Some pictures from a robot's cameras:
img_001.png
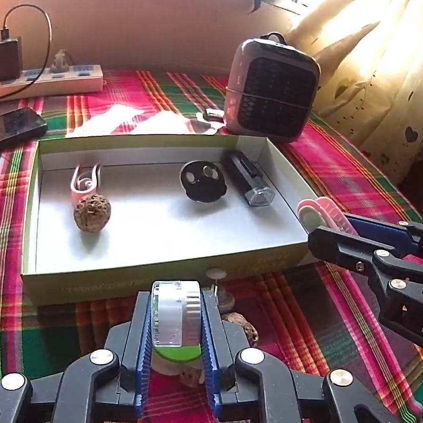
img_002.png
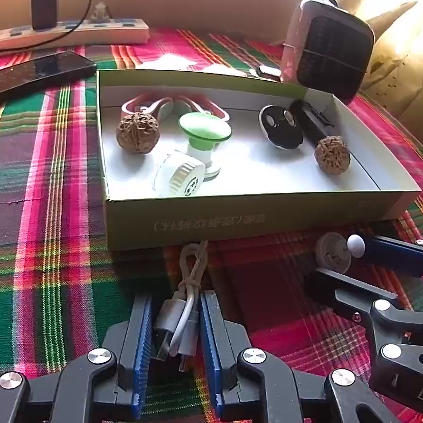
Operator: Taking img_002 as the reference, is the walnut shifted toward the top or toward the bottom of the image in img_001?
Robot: toward the bottom
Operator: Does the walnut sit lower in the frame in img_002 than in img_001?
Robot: no
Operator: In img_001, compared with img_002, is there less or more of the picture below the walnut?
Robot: less
